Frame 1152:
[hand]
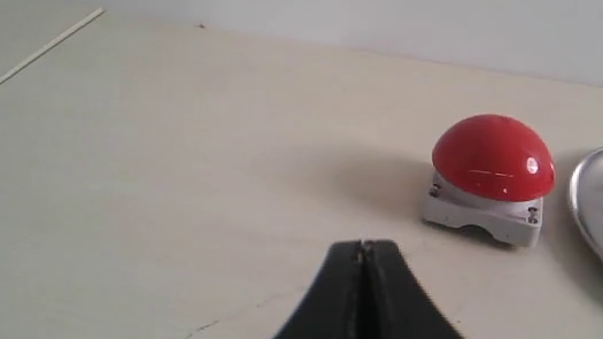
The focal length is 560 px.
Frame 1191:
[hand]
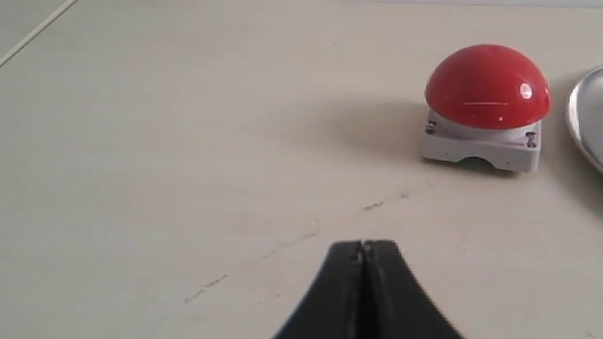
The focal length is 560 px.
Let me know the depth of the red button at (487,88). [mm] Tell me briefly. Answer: Somewhere near 348 mm.
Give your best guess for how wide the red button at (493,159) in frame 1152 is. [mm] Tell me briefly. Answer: Roughly 78 mm.
